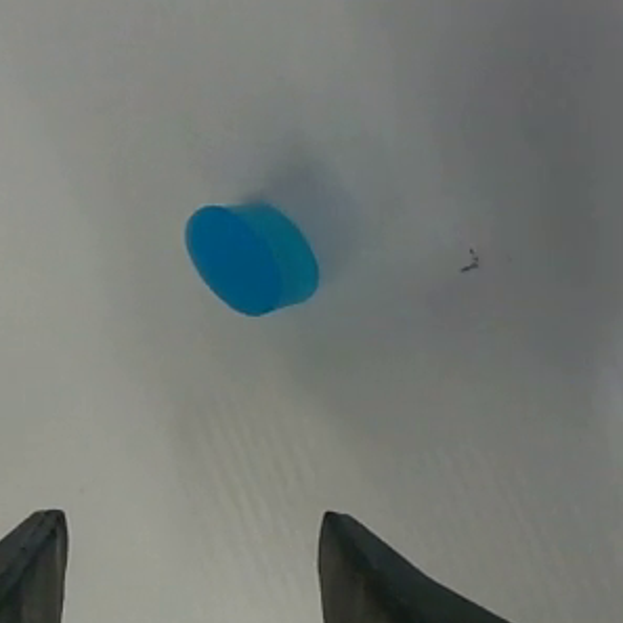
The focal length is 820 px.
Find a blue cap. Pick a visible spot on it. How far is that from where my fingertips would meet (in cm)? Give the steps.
Where the fingertips would meet: at (191, 533), depth ≈ 14.9 cm
Blue cap: at (254, 261), depth ≈ 16.6 cm
Ahead = object depth - fingertip depth = 16.6 - 14.9 = 1.7 cm
Right of the fingertips ≈ 1.3 cm
Down from the fingertips ≈ -5.3 cm
Total distance = √(ahead² + right² + down²) = √(1.7² + 1.3² + (-5.3)²) = 5.7 cm
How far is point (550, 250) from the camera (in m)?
0.17
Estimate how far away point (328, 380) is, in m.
0.20
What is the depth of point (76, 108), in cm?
20.0
